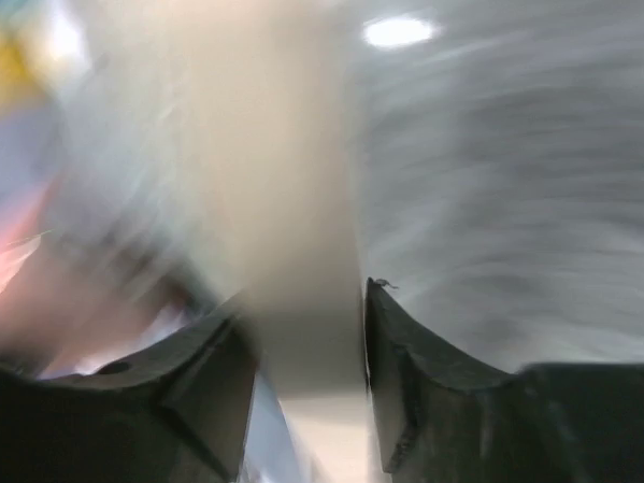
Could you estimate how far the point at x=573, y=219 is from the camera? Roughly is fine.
6 in
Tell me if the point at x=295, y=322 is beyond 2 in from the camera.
yep
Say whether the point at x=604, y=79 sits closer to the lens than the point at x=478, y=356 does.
yep
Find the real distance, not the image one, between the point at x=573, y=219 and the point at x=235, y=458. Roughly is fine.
6 in
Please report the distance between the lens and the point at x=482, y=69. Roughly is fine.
6 in
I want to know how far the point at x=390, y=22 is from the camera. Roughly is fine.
7 in
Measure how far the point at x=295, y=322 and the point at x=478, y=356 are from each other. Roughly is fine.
7 in
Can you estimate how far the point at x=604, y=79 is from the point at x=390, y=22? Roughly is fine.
3 in
